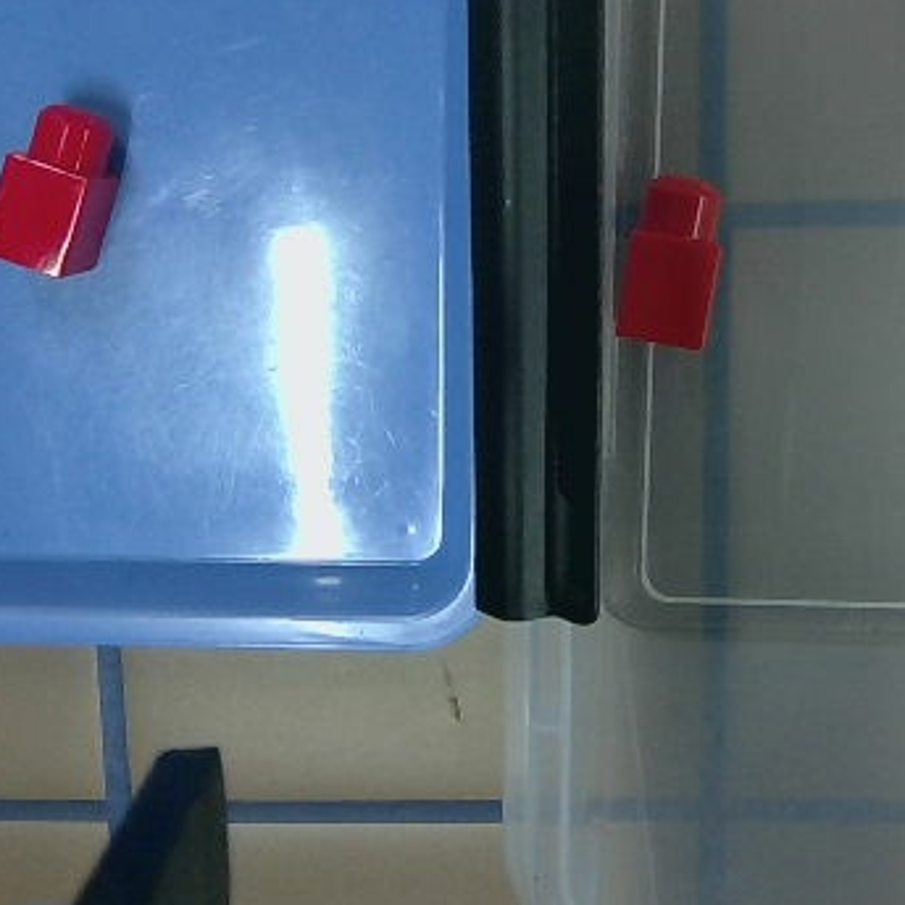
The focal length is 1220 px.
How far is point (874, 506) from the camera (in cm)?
45.9
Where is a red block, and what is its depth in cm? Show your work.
Position in the image: (53, 201)
Edge pixels: (33, 270), (80, 111)
Size in pixels = √((80 − 33)² + (270 − 111)²) = 166 px
Physical size ≈ 5.8 cm
Distance from the camera = focal length × physical size ÷ size in pixels = 1220 × 5.8 ÷ 166 = 42.6 cm
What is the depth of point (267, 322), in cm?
45.9
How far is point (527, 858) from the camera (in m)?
0.306
